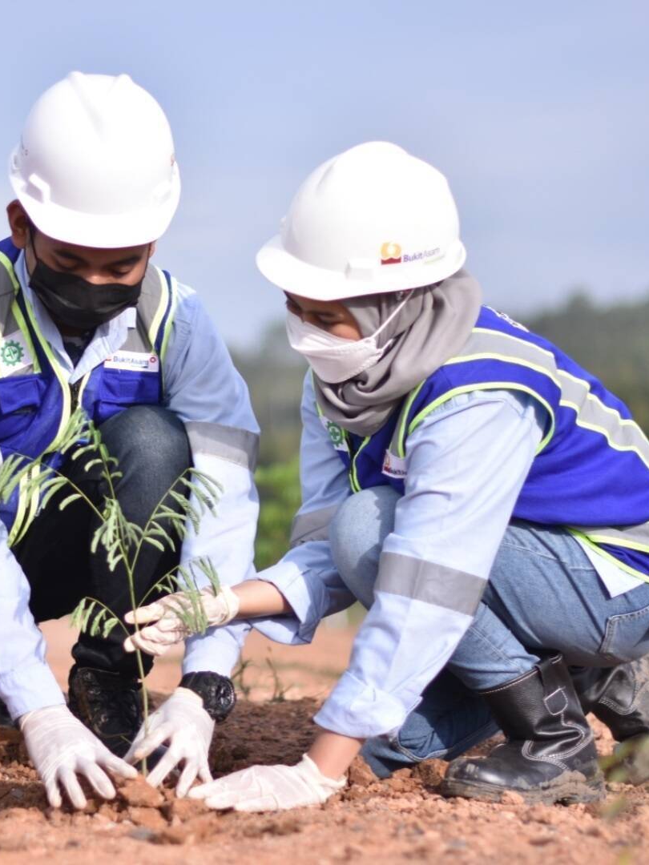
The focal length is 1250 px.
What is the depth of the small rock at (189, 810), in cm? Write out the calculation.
Edge pixels: (169, 817), (206, 808)
Actual size ≈ 8.5 cm
Apparent size = √((206 - 169)² + (817 - 808)²) = 38 px
Distance = focal length · actual size / apparent size = 1250 · 8.5 / 38 = 279.6 cm
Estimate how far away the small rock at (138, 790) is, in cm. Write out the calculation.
Edge pixels: (117, 793), (162, 793)
Actual size ≈ 9.9 cm
Apparent size = 162 - 117 = 45 px
Distance = focal length · actual size / apparent size = 1250 · 9.9 / 45 = 275.0 cm
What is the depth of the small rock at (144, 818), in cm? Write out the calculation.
Edge pixels: (128, 818), (166, 820)
Actual size ≈ 8.4 cm
Apparent size = √((166 - 128)² + (820 - 818)²) = 38 px
Distance = focal length · actual size / apparent size = 1250 · 8.4 / 38 = 276.3 cm
